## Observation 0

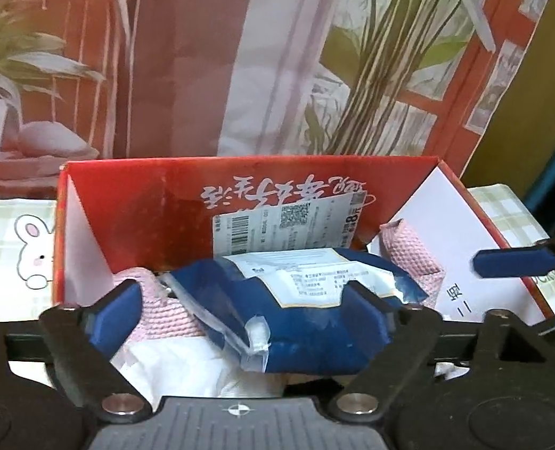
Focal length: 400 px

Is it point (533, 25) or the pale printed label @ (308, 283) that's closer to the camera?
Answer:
the pale printed label @ (308, 283)
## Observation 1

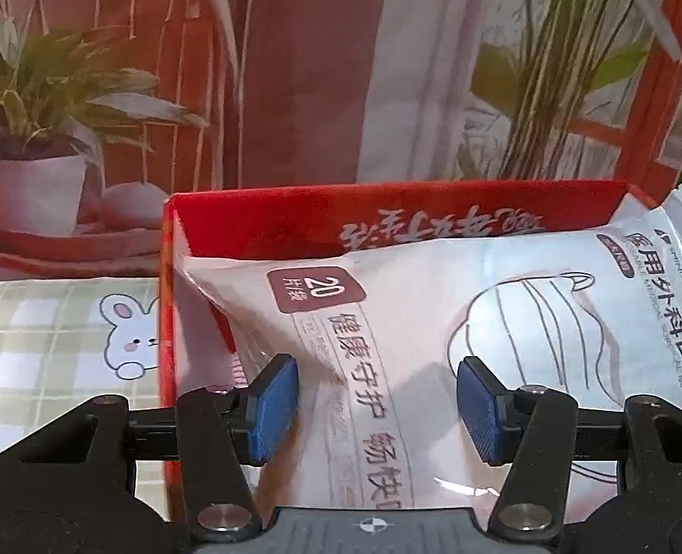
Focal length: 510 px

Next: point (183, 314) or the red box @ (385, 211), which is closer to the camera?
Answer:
point (183, 314)
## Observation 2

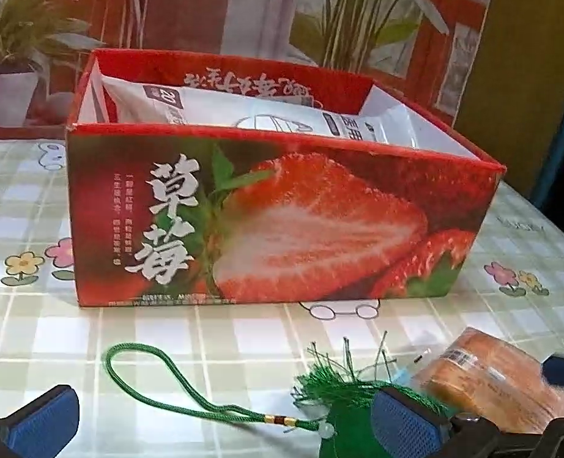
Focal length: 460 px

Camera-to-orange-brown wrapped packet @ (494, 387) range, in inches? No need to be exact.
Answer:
10 inches
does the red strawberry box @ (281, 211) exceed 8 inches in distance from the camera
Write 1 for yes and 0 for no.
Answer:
1
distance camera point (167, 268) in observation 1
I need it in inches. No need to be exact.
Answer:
8 inches
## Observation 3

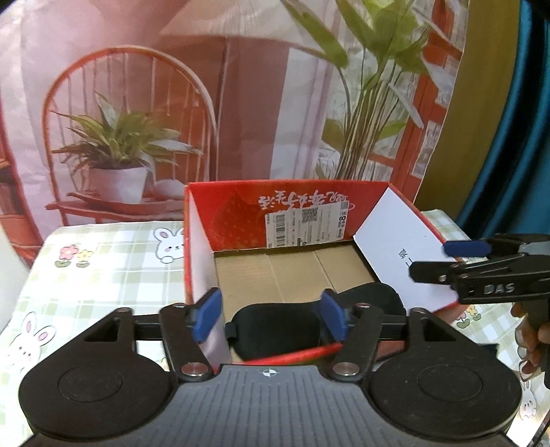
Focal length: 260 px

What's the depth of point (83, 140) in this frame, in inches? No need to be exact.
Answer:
16 inches
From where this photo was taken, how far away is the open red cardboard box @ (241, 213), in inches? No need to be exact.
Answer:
13 inches
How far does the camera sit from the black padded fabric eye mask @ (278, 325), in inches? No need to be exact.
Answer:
11 inches
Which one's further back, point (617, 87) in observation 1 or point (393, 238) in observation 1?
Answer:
point (617, 87) in observation 1
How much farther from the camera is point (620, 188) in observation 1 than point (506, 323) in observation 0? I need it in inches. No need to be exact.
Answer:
9 inches
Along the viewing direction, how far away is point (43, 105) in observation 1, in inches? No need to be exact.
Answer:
15 inches
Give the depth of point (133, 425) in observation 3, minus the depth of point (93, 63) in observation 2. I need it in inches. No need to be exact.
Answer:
-13 inches
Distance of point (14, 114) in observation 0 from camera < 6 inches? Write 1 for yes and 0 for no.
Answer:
0
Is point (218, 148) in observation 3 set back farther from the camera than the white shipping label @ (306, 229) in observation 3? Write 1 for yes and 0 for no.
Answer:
1
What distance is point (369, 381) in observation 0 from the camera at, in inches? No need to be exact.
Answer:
3 inches
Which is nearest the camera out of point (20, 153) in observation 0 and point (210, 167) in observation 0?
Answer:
point (210, 167) in observation 0
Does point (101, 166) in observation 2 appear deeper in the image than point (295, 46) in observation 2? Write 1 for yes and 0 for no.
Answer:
0
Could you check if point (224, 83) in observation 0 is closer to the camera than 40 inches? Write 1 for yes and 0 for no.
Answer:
1
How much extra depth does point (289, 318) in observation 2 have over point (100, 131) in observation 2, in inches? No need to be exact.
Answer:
4 inches
